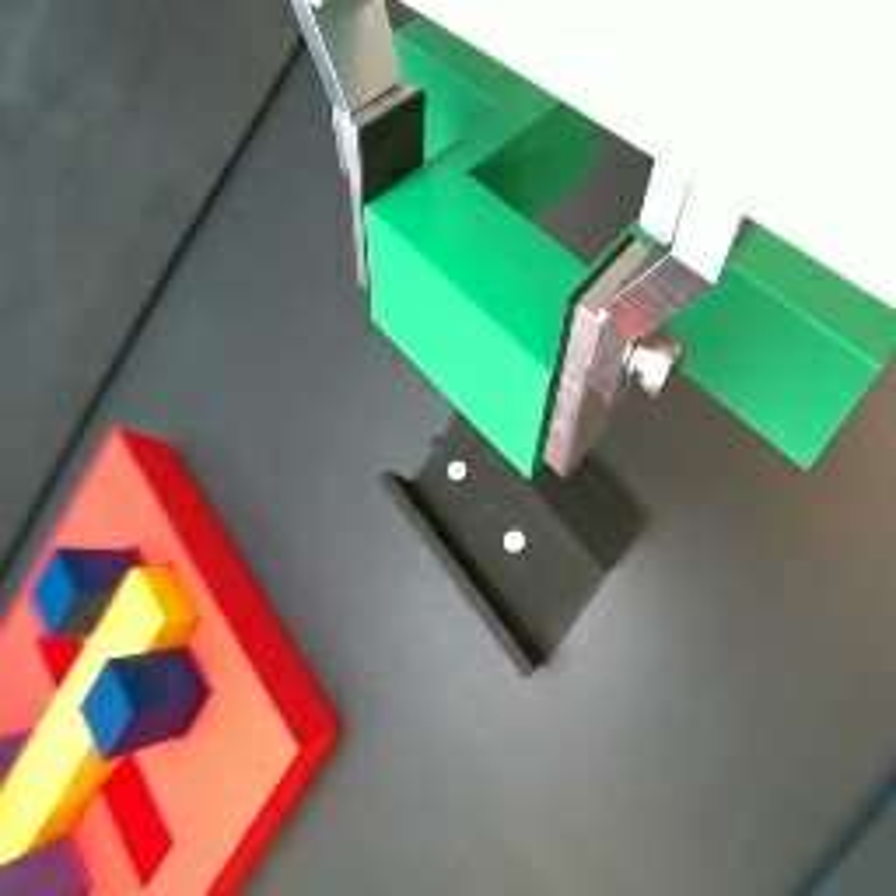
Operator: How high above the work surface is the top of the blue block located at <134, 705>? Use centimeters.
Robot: About 10.9 cm
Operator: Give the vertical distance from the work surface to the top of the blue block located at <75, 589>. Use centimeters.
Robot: About 10.9 cm
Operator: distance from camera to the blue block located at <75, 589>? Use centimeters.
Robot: About 32.4 cm
